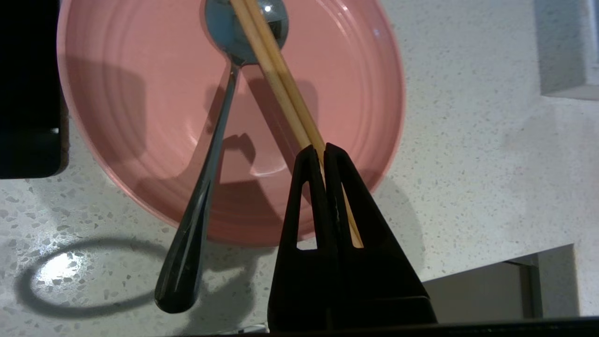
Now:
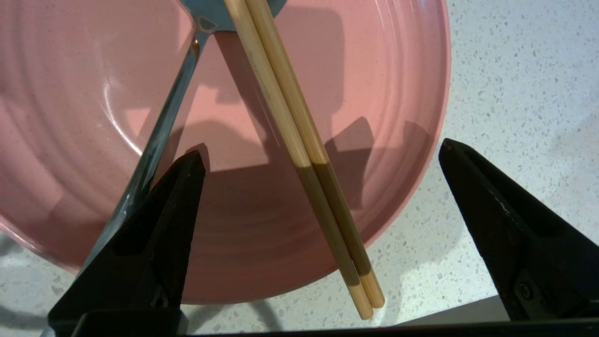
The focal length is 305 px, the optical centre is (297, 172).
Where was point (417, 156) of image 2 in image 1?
[386, 143]
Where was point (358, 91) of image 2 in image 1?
[340, 102]
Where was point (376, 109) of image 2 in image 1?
[354, 114]
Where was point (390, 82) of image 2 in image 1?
[362, 94]
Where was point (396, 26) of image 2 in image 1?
[363, 56]
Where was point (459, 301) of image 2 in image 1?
[443, 273]
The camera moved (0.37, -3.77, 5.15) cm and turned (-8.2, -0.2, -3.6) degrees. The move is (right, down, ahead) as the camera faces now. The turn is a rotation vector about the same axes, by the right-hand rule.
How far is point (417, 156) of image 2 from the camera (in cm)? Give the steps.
Match in image 1: (386, 143)
Lens distortion: small
With the camera's turn undone = (386, 143) rotated by (8.2, 0.2, 3.6) degrees = (392, 104)
Shift in y = 104 − 156 = -52 px
Pixels from centre = 104 − 172 = -68 px
Depth = (focal length × move down − pixels from centre × move ahead) / shift = (305 × (-3.77) − (-68) × 5.15) / (-52) = (-1149.85 − (-350.2)) / (-52) = -799.65 / (-52) = 15.4 cm
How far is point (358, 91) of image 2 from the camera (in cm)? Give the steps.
Match in image 1: (340, 102)
Lens distortion: small
With the camera's turn undone = (340, 102) rotated by (8.2, 0.2, 3.6) degrees = (349, 57)
Shift in y = 57 − 91 = -34 px
Pixels from centre = 57 − 172 = -115 px
Depth = (focal length × move down − pixels from centre × move ahead) / shift = (305 × (-3.77) − (-115) × 5.15) / (-34) = (-1149.85 − (-592.25)) / (-34) = -557.6 / (-34) = 16.4 cm
